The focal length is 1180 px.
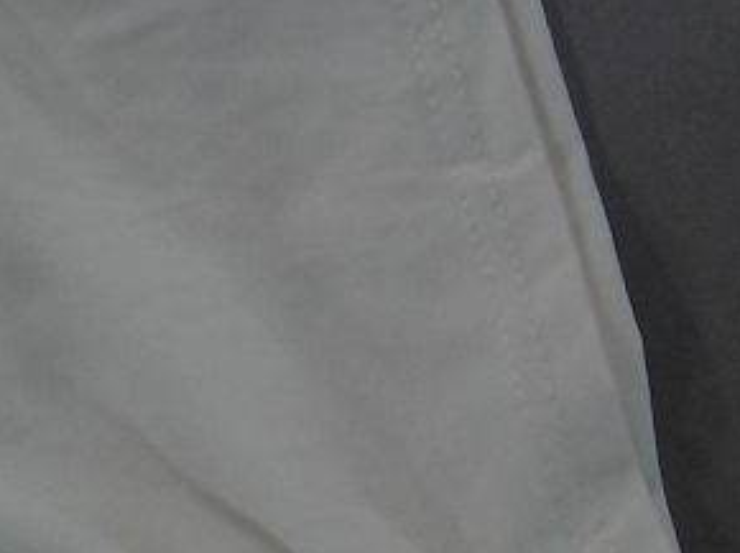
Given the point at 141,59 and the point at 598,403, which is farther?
the point at 141,59

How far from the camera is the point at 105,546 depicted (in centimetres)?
24.8

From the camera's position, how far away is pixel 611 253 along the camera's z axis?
0.754ft

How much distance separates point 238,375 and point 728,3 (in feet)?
0.395

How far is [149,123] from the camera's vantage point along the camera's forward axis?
0.253 meters

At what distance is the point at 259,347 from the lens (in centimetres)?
24.5

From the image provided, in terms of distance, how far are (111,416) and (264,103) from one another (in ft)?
0.242

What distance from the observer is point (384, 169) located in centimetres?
24.1

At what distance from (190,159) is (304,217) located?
0.028m

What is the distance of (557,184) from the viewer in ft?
0.765

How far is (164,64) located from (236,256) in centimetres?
4.3

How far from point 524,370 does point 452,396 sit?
0.050ft

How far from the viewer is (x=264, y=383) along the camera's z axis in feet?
0.799

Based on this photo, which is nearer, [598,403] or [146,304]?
[598,403]

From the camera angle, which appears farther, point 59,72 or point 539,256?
point 59,72

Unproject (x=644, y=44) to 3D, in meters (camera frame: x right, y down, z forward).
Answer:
(0.053, -0.045, 0.235)

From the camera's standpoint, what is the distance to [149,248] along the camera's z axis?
0.251m

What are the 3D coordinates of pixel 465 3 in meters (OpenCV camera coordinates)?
(0.019, -0.053, 0.238)

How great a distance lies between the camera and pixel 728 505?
0.229 meters

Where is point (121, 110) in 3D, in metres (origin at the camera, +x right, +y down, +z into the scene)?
(-0.053, -0.035, 0.255)

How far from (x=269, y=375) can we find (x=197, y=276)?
26 mm
